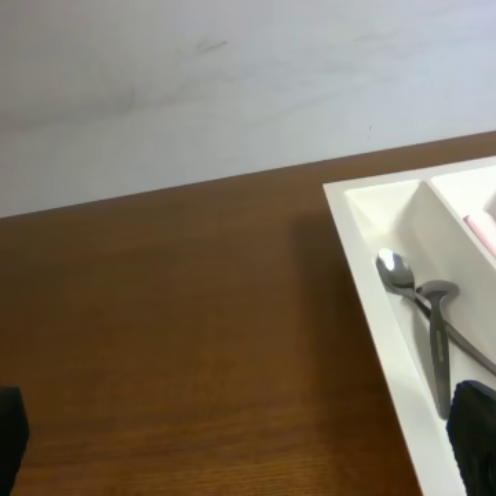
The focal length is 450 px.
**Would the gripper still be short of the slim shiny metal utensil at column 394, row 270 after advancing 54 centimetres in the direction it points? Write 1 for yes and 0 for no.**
0

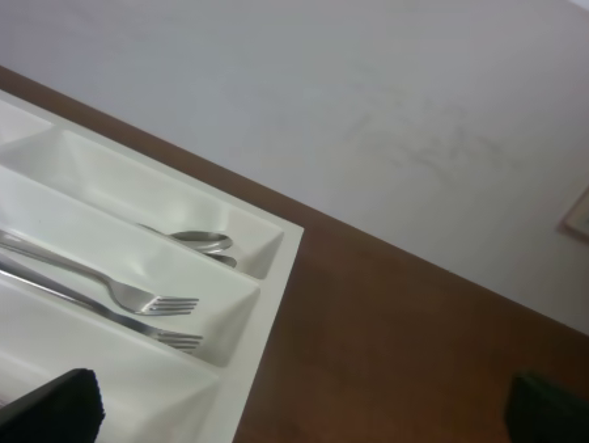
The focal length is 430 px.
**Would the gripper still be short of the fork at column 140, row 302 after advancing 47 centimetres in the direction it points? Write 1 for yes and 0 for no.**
0

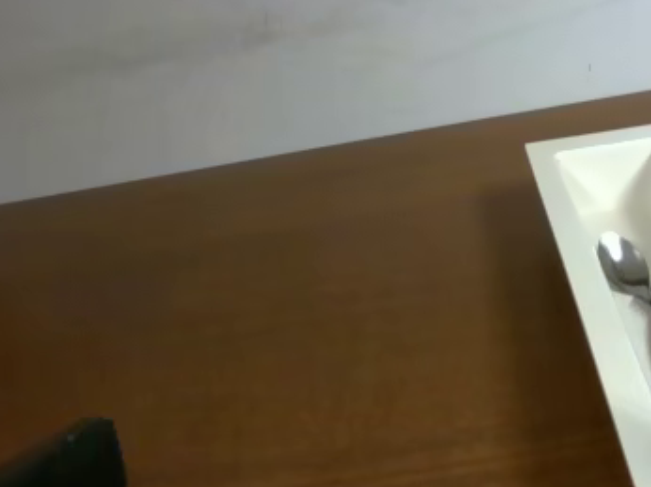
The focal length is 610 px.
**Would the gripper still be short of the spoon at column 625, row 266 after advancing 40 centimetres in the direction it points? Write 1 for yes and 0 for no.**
0

